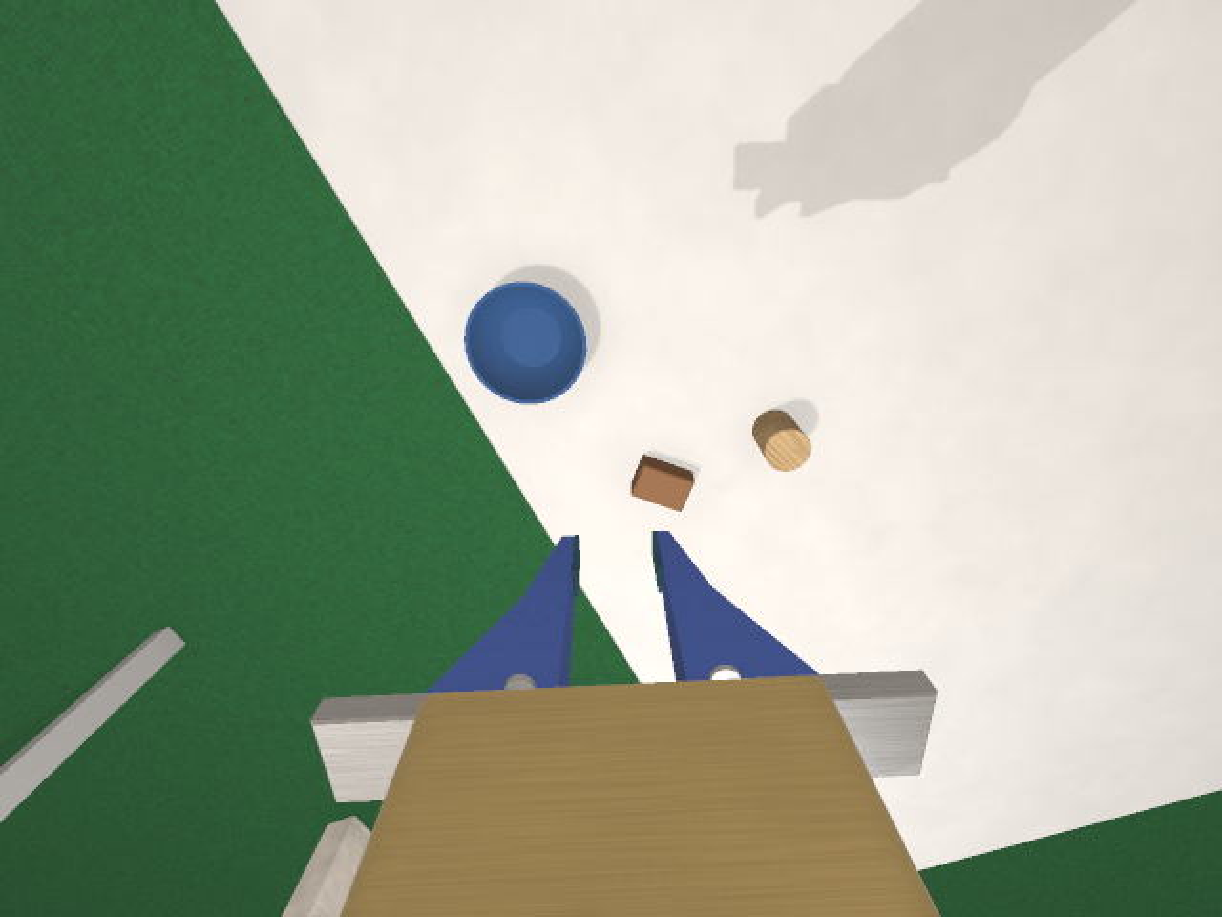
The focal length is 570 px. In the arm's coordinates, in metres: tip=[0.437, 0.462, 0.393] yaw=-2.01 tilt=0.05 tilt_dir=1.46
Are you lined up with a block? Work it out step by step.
Block: at (661, 484)
Going straight down, the gripper lands at: (623, 337)
Error right in the image ≈ 0.028 m
Error up in the image ≈ -0.117 m
Image right, in the arm's axes = (cos(yaw), sin(yaw)) = (cos(-2.01), sin(-2.01)) = (-0.425, -0.905)
Image up, in the arm's axes = (-sin(yaw), cos(yaw)) = (0.905, -0.425)
Move = error right × image right + error up × image up = 0.028 × (-0.425, -0.905) + (-0.117) × (0.905, -0.425) = (-0.118, 0.024) m
Goal = tip + move = (0.437, 0.462) + (-0.118, 0.024) = (0.319, 0.486) m
Length of the move = √((-0.118)² + 0.024²) = 0.120 m
Lined up (within 0.02 m)? 0.120 ≥ 0.02, so no
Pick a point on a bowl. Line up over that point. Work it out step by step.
Bowl: at (526, 342)
Going straight down, the gripper lands at: (623, 337)
Error right in the image ≈ -0.077 m
Error up in the image ≈ -0.001 m
Image right, in the arm's axes = (cos(yaw), sin(yaw)) = (cos(-2.01), sin(-2.01)) = (-0.425, -0.905)
Image up, in the arm's axes = (-sin(yaw), cos(yaw)) = (0.905, -0.425)
Move = error right × image right + error up × image up = -0.077 × (-0.425, -0.905) + (-0.001) × (0.905, -0.425) = (0.032, 0.070) m
Goal = tip + move = (0.437, 0.462) + (0.032, 0.070) = (0.469, 0.532) m
Length of the move = √(0.032² + 0.070²) = 0.077 m
Already lined up (within 0.02 m)? 0.077 ≥ 0.02, so no
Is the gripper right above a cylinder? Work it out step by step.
Cylinder: at (781, 440)
Going straight down, the gripper lands at: (623, 337)
Error right in the image ≈ 0.116 m
Error up in the image ≈ -0.073 m
Image right, in the arm's axes = (cos(yaw), sin(yaw)) = (cos(-2.01), sin(-2.01)) = (-0.425, -0.905)
Image up, in the arm's axes = (-sin(yaw), cos(yaw)) = (0.905, -0.425)
Move = error right × image right + error up × image up = 0.116 × (-0.425, -0.905) + (-0.073) × (0.905, -0.425) = (-0.115, -0.074) m
Goal = tip + move = (0.437, 0.462) + (-0.115, -0.074) = (0.322, 0.388) m
Length of the move = √((-0.115)² + (-0.074)²) = 0.137 m
Lined up (within 0.02 m)? 0.137 ≥ 0.02, so no
